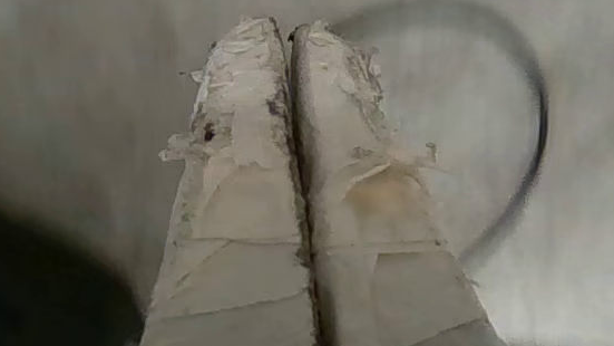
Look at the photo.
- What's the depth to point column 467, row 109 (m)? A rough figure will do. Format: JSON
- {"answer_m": 0.53}
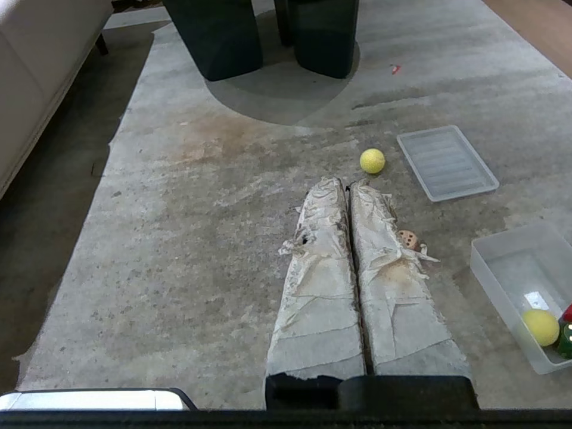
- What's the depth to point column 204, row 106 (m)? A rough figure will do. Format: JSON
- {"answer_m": 1.37}
